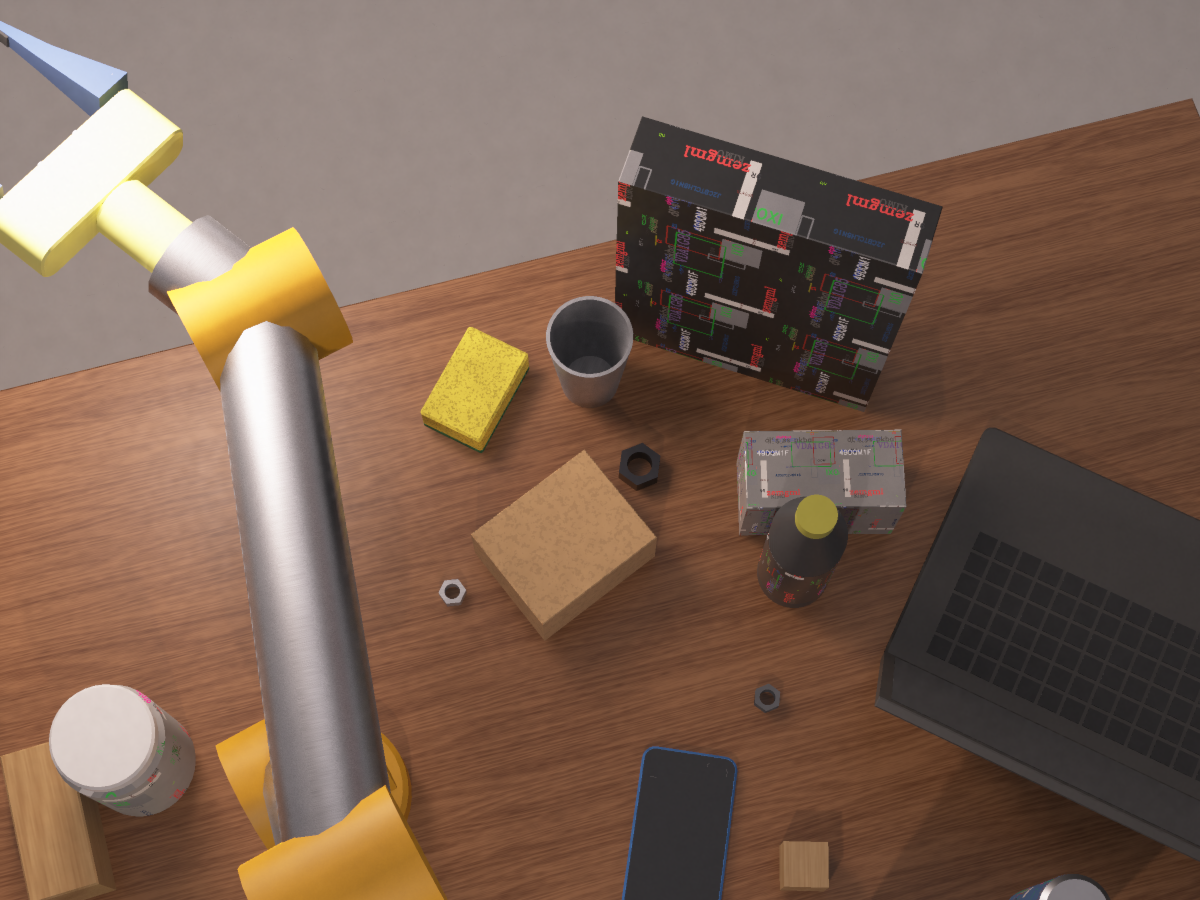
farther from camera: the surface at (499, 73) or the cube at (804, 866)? surface at (499, 73)
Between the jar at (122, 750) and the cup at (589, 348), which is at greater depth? cup
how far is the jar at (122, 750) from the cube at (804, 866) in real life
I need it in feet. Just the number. 1.7
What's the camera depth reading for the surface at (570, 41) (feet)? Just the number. 8.4
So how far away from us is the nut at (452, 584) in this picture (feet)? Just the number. 4.9
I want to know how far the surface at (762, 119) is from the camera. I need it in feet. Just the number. 8.3
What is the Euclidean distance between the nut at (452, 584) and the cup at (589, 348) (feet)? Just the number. 0.8
